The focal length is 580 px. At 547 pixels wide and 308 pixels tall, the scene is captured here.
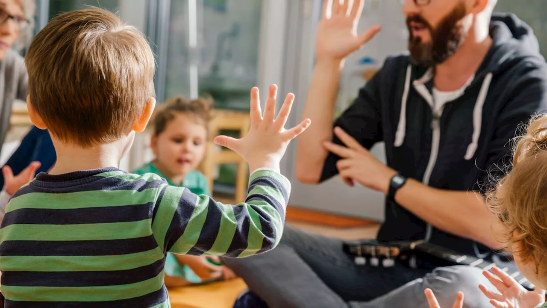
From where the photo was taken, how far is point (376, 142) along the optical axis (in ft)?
5.51

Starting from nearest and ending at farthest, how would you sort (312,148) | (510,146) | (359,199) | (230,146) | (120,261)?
(120,261) → (230,146) → (510,146) → (312,148) → (359,199)

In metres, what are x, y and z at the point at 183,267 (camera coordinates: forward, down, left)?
(1.68, 0.33, 0.26)

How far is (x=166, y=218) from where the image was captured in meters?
0.74

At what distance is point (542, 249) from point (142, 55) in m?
0.59

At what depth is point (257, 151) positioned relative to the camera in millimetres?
877

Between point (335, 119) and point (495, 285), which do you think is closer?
point (495, 285)

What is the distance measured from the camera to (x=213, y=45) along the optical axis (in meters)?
3.75

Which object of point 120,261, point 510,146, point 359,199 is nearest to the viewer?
point 120,261

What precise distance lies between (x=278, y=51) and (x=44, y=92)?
8.80 feet

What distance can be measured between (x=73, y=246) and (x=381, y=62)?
247 centimetres

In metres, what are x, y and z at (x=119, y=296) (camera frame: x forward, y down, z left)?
(0.76, 0.18, 0.20)

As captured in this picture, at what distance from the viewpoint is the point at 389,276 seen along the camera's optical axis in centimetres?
139

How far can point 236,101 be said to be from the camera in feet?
12.3

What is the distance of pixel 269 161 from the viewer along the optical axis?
871 millimetres

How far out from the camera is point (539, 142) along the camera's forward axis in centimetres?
80

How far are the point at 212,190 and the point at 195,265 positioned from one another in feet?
6.84

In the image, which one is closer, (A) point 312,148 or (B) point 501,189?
(B) point 501,189

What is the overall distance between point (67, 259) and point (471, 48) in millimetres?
1134

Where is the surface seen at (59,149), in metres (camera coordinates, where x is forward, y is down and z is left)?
(0.80, -0.01, 0.29)

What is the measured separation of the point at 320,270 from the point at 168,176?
2.17ft

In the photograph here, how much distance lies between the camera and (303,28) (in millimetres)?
3348

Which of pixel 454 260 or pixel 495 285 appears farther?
pixel 454 260
